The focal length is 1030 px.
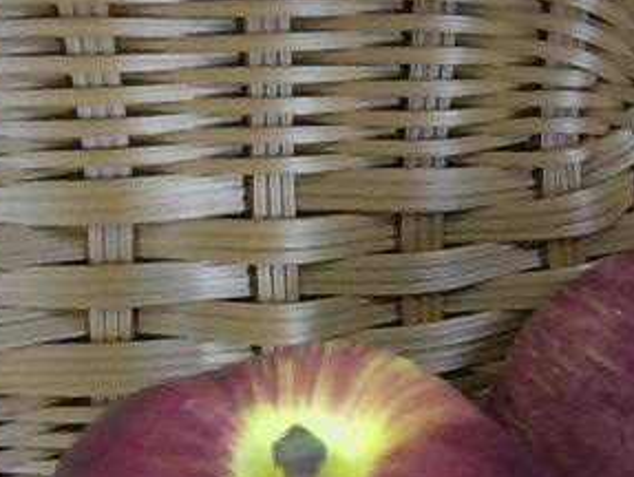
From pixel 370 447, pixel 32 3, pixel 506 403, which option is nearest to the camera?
pixel 370 447

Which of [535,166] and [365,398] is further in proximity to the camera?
[535,166]

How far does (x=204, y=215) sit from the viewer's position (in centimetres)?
19.6

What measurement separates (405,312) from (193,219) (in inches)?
1.95

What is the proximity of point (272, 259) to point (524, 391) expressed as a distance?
5.4 centimetres

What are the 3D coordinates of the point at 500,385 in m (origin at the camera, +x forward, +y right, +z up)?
(0.209, 0.036, -0.029)

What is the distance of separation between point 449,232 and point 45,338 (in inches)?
3.29

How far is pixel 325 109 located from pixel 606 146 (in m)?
0.061

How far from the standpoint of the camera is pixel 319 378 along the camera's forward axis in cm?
14.8

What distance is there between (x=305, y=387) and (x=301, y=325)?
0.060 m

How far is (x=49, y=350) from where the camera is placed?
19.3 cm

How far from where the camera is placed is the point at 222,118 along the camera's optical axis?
0.192 m

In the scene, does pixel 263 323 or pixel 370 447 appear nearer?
pixel 370 447

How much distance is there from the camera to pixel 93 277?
0.192m

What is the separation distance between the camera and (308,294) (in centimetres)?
20.7

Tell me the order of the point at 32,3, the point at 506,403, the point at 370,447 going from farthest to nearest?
the point at 506,403 → the point at 32,3 → the point at 370,447

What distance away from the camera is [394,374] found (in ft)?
0.498

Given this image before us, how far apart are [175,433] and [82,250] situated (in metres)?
0.063

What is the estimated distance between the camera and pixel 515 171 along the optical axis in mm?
213

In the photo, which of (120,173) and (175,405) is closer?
(175,405)

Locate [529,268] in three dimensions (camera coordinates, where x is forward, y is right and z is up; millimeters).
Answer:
(221, 44, -6)

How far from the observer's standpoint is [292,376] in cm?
14.8

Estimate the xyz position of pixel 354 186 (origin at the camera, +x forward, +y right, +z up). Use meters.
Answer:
(0.203, 0.007, 0.010)
